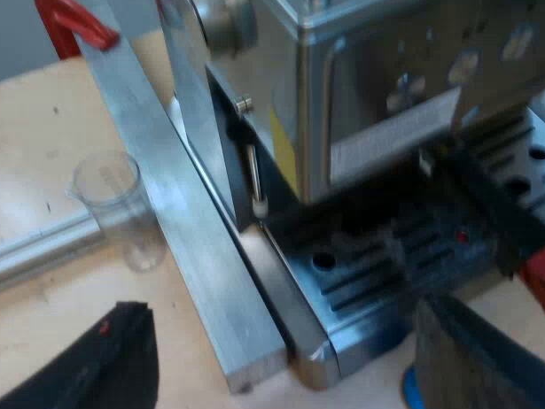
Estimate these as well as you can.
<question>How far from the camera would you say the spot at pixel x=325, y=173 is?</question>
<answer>0.247 m</answer>
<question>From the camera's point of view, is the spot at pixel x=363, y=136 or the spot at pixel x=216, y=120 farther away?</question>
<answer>the spot at pixel x=216, y=120</answer>
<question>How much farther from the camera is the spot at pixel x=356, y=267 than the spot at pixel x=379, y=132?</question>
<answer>0.186 m</answer>
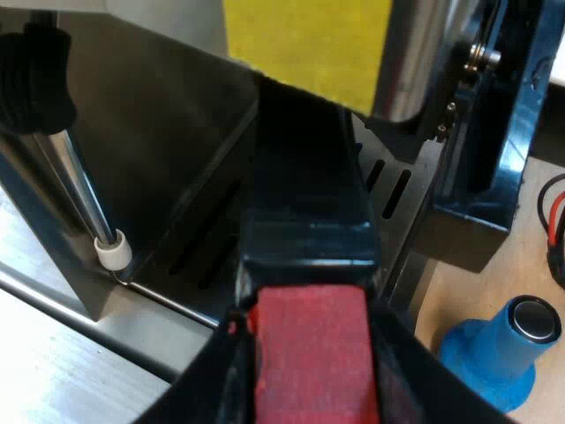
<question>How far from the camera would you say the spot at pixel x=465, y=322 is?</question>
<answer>0.293 m</answer>
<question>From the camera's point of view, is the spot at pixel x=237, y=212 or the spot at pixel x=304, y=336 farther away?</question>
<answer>the spot at pixel x=237, y=212</answer>
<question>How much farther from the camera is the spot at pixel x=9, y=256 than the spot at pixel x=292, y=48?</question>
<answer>0.170 m</answer>
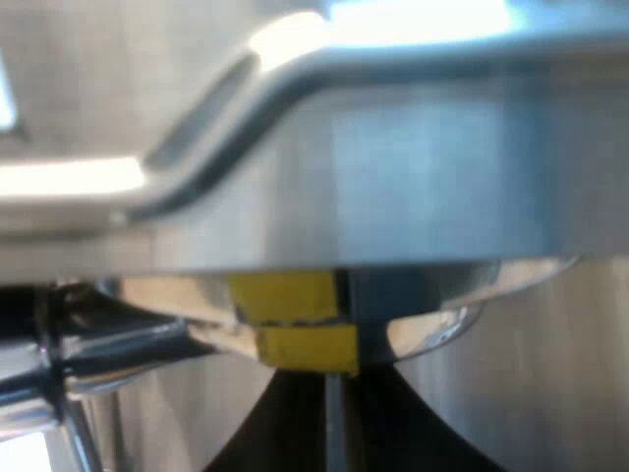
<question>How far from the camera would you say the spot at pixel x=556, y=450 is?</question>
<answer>0.198 m</answer>
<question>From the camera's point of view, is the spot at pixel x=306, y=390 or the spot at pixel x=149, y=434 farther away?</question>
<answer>the spot at pixel x=149, y=434</answer>
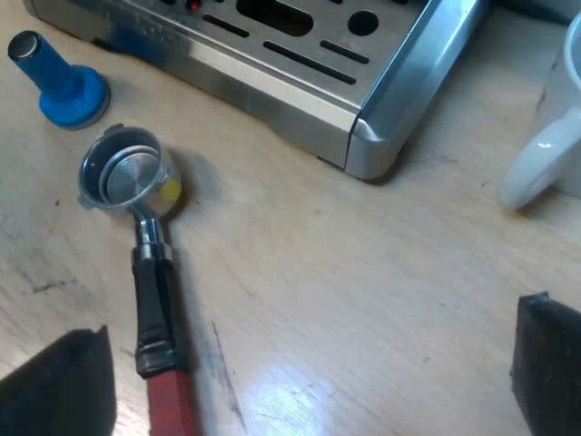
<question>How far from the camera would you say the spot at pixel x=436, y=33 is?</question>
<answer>0.339 m</answer>
